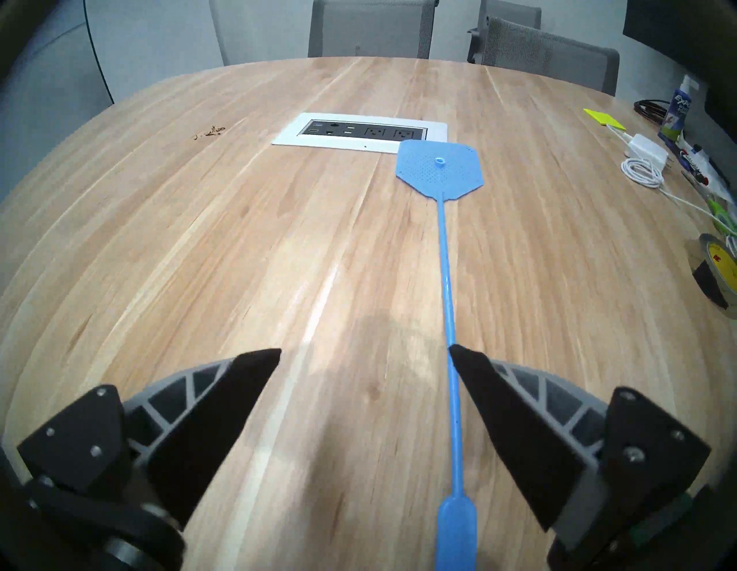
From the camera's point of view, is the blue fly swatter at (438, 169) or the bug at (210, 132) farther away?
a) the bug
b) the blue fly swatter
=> a) the bug
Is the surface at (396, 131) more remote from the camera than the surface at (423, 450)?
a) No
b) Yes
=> b) Yes
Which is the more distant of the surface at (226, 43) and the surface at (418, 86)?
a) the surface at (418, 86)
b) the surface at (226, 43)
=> b) the surface at (226, 43)
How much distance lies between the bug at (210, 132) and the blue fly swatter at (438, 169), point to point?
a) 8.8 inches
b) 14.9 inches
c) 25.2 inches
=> b) 14.9 inches
